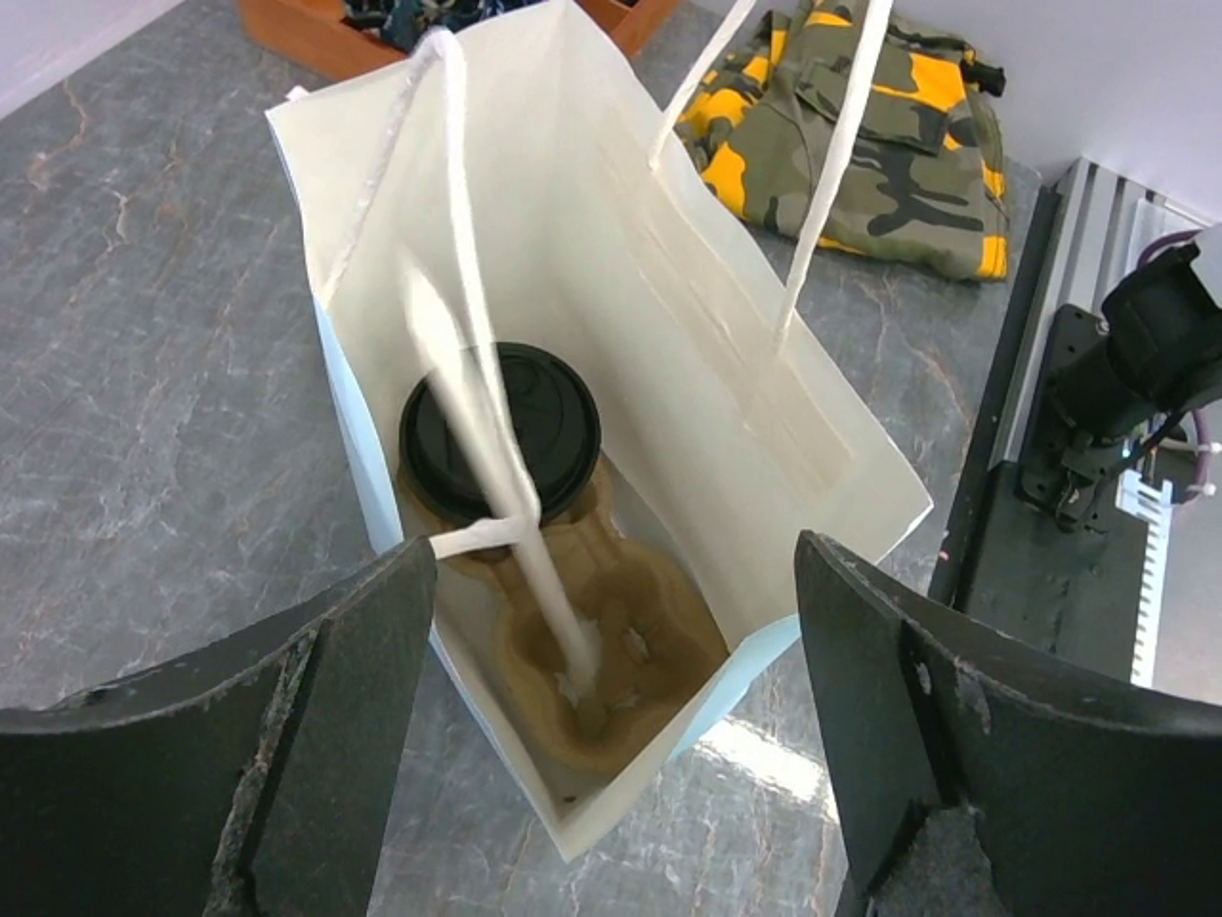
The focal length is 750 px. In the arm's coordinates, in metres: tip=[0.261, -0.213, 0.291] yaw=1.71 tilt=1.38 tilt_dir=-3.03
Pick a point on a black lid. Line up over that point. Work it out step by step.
Black lid: pixel (554, 411)
Where the gripper would land: (549, 735)
Offset right in the picture ≈ -0.007 m
Offset up in the picture ≈ 0.124 m
Picture right, in the arm's axes = (cos(yaw), sin(yaw)) = (cos(1.71), sin(1.71)) = (-0.139, 0.990)
Picture up, in the arm's axes = (-sin(yaw), cos(yaw)) = (-0.990, -0.139)
Move = offset right × picture right + offset up × picture up = -0.007 × (-0.139, 0.990) + 0.124 × (-0.990, -0.139) = (-0.122, -0.024) m
New position = tip + move = (0.261, -0.213) + (-0.122, -0.024) = (0.139, -0.237) m
Distance to move = √((-0.122)² + (-0.024)²) = 0.124 m
Lined up before the move (within 0.02 m)? 0.124 ≥ 0.02, so no
